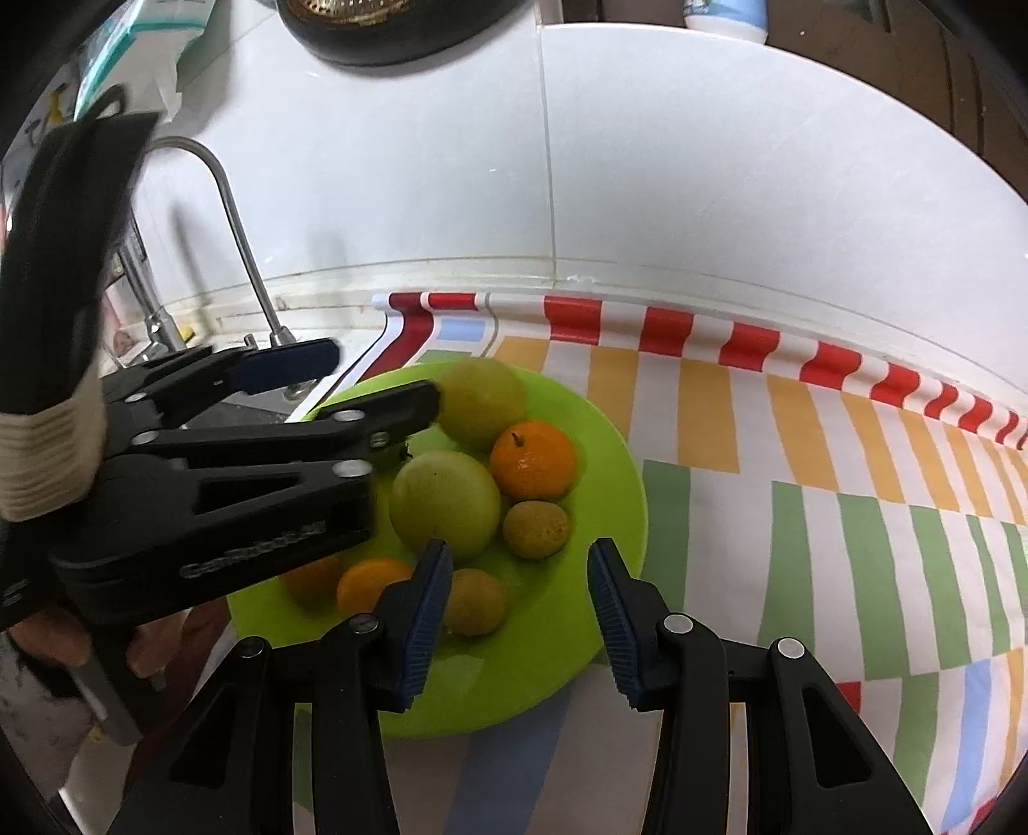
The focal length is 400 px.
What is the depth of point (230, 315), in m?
0.411
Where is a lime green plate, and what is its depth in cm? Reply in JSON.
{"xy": [487, 679], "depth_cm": 12.8}
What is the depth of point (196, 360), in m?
0.126
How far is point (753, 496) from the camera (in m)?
0.190
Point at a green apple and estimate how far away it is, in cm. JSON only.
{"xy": [444, 494], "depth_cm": 15.6}
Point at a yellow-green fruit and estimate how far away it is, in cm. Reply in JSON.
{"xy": [537, 528], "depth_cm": 16.3}
